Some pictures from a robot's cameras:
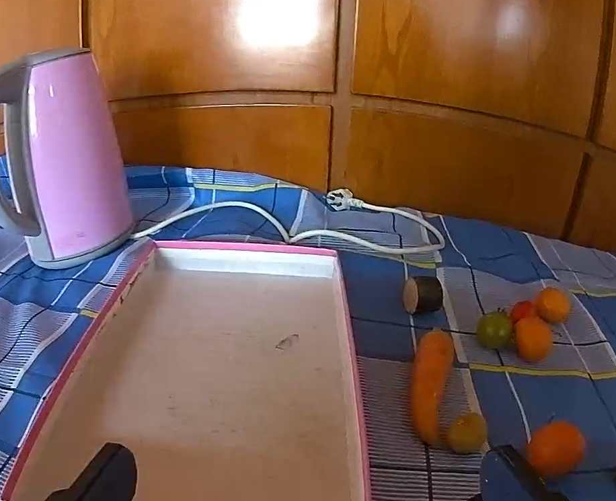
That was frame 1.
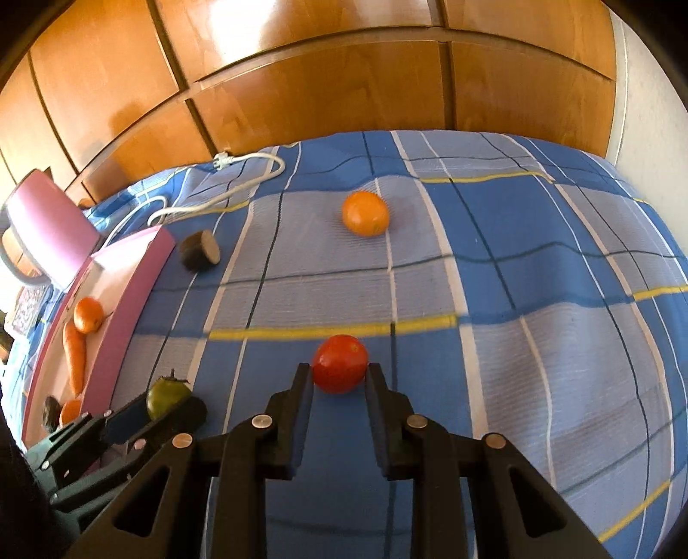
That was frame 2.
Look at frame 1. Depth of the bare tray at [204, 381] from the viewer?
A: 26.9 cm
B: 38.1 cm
A: 26.9 cm
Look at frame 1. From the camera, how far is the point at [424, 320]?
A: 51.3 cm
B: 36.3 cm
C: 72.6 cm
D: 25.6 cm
B: 36.3 cm
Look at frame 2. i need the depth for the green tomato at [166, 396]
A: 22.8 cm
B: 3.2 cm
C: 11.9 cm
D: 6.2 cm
C: 11.9 cm
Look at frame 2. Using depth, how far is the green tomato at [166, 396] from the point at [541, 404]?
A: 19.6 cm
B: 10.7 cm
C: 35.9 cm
A: 19.6 cm
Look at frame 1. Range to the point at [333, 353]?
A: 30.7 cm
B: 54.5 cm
A: 30.7 cm
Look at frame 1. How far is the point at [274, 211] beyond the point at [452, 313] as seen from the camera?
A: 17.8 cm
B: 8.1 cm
A: 17.8 cm
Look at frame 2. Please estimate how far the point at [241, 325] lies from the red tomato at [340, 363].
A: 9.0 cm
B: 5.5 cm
A: 9.0 cm
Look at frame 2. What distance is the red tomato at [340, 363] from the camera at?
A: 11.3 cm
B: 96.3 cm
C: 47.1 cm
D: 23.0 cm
A: 11.3 cm
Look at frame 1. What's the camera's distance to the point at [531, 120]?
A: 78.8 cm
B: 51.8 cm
B: 51.8 cm
